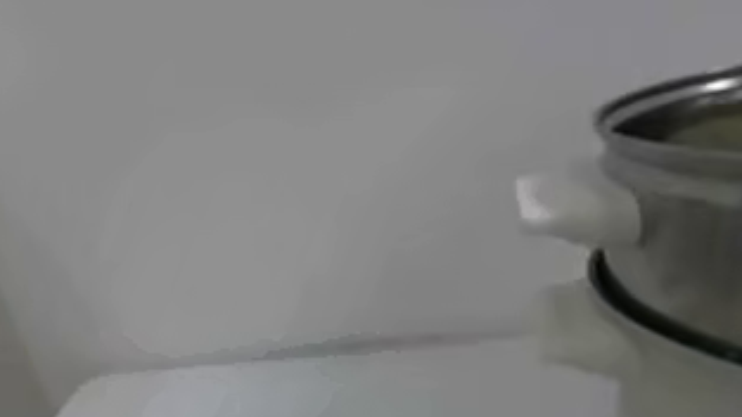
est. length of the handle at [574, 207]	50 millimetres.
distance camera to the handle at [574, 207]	317 millimetres.
